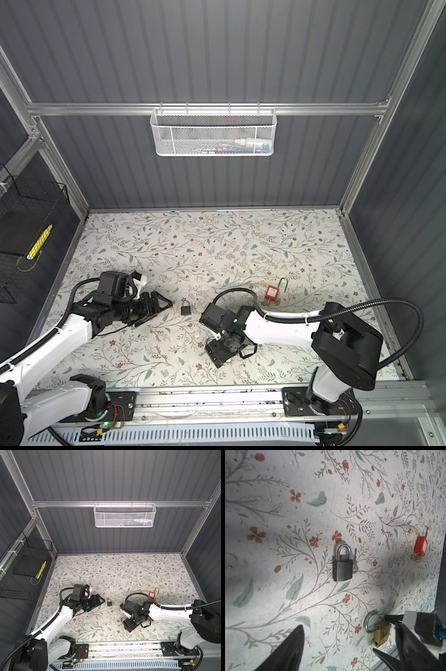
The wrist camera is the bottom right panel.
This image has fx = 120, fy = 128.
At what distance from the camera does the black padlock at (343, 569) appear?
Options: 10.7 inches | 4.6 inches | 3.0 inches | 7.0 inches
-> 7.0 inches
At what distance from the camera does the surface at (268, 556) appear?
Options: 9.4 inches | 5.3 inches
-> 5.3 inches
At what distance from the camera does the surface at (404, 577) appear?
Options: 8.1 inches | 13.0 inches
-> 13.0 inches
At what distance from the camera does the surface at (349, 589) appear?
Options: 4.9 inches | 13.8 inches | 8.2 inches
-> 8.2 inches
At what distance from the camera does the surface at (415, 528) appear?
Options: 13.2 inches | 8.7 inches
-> 13.2 inches
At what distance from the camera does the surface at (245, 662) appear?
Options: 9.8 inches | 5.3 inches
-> 5.3 inches
